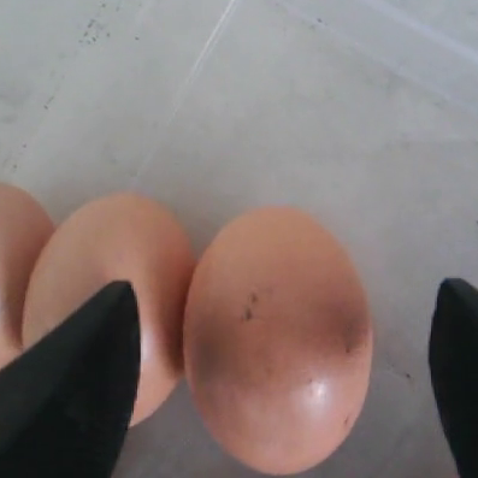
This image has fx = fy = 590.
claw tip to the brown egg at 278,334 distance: 0.3 centimeters
